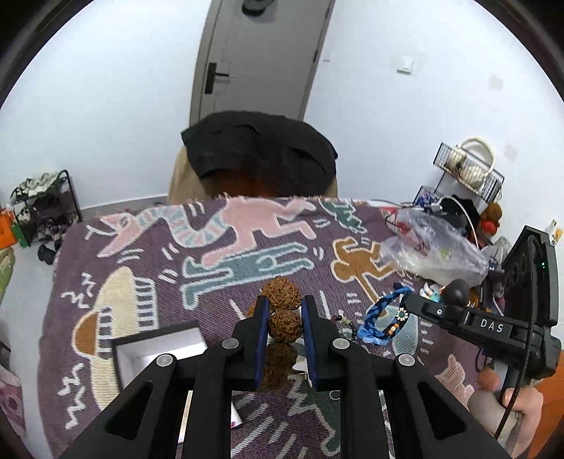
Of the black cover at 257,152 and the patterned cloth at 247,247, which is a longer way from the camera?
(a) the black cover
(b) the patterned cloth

a

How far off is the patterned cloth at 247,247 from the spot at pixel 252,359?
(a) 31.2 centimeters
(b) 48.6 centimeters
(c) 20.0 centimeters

a

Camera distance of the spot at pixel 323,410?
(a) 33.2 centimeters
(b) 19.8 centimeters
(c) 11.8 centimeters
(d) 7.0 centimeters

b

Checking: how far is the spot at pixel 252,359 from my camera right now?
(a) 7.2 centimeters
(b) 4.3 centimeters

a

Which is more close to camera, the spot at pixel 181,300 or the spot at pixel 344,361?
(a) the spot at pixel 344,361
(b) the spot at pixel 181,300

a

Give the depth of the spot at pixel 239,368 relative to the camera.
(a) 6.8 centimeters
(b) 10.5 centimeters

a

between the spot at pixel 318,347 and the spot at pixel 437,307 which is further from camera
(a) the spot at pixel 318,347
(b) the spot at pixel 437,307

b

